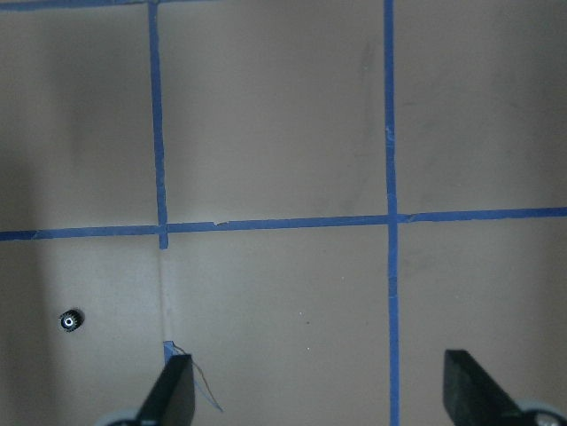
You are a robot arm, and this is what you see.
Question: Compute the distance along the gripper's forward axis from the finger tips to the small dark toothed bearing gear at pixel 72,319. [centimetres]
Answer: About 27.4 cm.

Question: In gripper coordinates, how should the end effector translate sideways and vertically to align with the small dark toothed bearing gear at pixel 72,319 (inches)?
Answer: Left by 9.5 in / down by 3.5 in.

